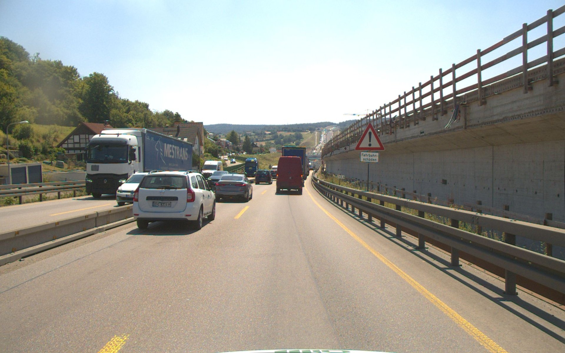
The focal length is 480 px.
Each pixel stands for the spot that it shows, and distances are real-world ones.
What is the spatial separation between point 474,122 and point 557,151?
128 inches

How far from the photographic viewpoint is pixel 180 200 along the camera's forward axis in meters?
11.6

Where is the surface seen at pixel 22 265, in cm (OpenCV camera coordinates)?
(-438, 145, 786)

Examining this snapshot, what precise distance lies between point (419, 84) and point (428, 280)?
1540 cm

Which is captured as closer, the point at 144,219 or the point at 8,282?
the point at 8,282

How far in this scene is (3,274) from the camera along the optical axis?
7.14 meters

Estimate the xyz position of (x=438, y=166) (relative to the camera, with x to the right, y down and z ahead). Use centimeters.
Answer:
(726, -33, 2276)

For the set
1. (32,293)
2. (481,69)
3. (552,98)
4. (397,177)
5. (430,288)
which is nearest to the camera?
(32,293)

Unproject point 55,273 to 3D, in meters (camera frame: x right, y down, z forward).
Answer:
(-3.54, 1.46, 7.26)

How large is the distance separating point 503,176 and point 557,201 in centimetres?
310

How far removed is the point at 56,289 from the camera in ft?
20.9

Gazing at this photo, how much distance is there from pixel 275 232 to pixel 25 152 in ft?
242

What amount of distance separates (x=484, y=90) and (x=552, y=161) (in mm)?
3122

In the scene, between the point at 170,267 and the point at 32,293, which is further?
the point at 170,267

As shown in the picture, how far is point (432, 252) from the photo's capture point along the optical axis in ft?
32.1

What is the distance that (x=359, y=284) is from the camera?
6.64m

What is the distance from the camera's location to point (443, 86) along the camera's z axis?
18325 mm

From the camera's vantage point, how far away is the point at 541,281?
16.7 ft

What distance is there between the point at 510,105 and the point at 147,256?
10.6m

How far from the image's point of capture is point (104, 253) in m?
8.98

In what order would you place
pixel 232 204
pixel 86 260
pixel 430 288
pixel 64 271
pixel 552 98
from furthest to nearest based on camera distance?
pixel 232 204, pixel 552 98, pixel 86 260, pixel 64 271, pixel 430 288

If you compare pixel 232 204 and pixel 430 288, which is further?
pixel 232 204

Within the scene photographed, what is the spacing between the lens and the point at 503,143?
15892mm
